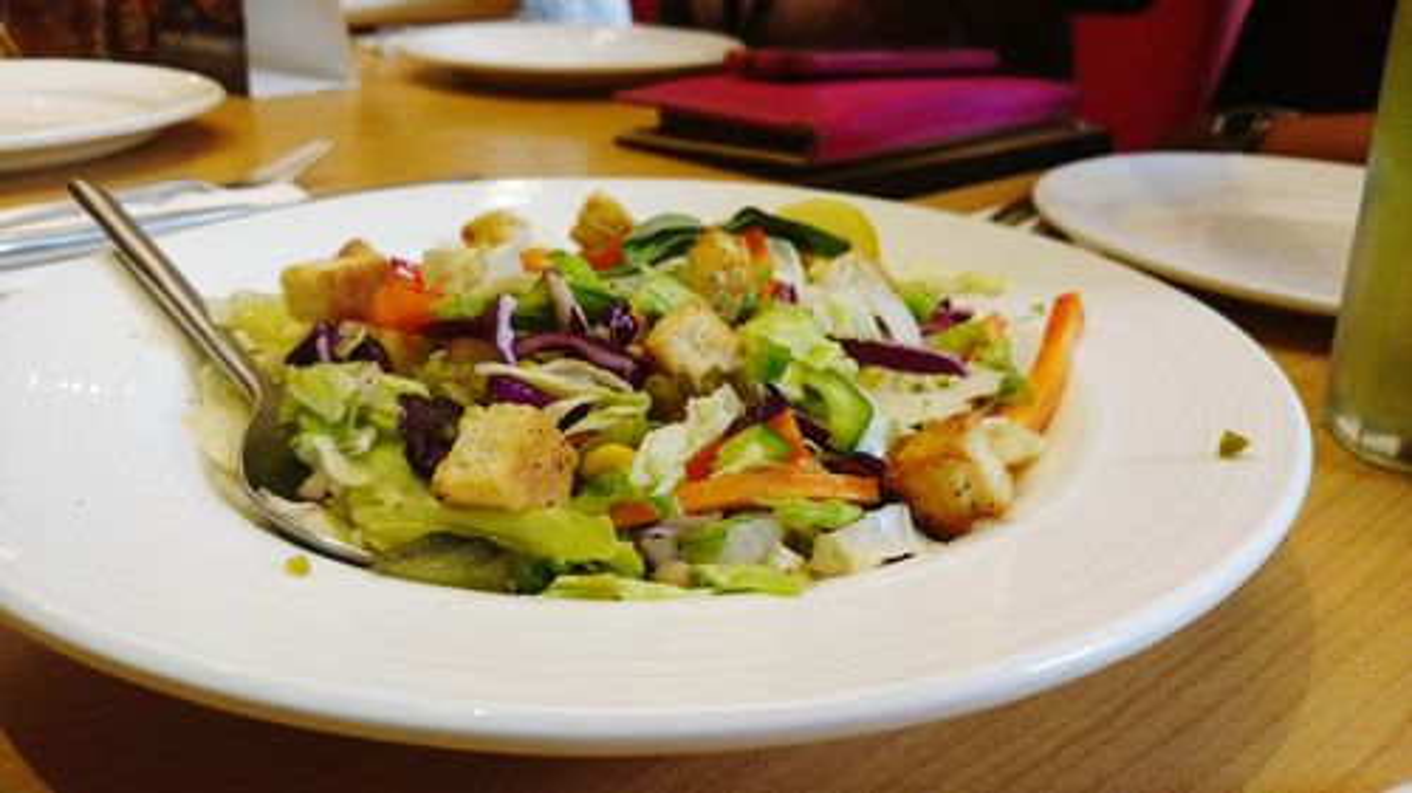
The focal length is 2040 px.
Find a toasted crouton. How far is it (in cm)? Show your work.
Location: (506, 461)
Opposite edges: (436, 469), (577, 455)
Span in the image = sqrt((577 - 436)^2 + (469 - 455)^2) = 142 px
Physical span ≈ 3.5 cm
Distance = focal length * physical span / span in the image = 2040 * 3.5 / 142 = 50.3 cm
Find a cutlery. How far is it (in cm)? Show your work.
Location: (232, 362)
Opposite edges: (86, 182), (360, 565)
Span in the image = sqrt((360 - 86)^2 + (565 - 182)^2) = 471 px
Physical span ≈ 13.1 cm
Distance = focal length * physical span / span in the image = 2040 * 13.1 / 471 = 56.7 cm
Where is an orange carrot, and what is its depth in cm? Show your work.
Location: (755, 492)
Opposite edges: (608, 512), (876, 481)
Span in the image = sqrt((876 - 608)^2 + (512 - 481)^2) = 270 px
Physical span ≈ 6.9 cm
Distance = focal length * physical span / span in the image = 2040 * 6.9 / 270 = 52.1 cm
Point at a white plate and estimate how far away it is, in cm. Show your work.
Location: (566, 52)
Opposite edges: (405, 49), (735, 46)
Span in the image = sqrt((735 - 405)^2 + (49 - 46)^2) = 330 px
Physical span ≈ 20.4 cm
Distance = focal length * physical span / span in the image = 2040 * 20.4 / 330 = 126.1 cm
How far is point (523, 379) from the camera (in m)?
0.561
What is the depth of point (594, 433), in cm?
55.2
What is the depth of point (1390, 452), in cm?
58.2
